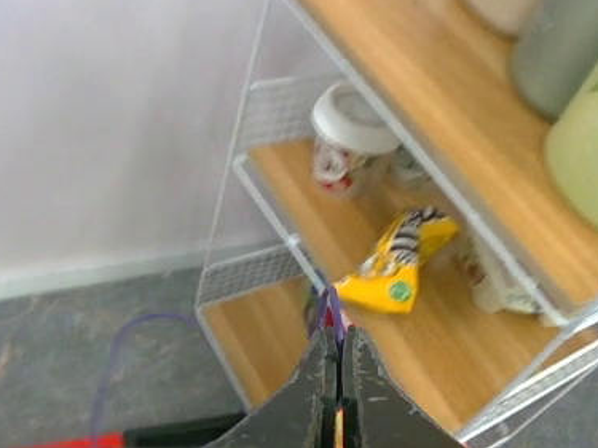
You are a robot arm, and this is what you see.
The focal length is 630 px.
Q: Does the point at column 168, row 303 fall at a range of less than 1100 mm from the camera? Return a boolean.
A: true
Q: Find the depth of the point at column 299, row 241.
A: 19.7 in
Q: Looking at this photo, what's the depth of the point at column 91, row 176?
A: 25.2 in
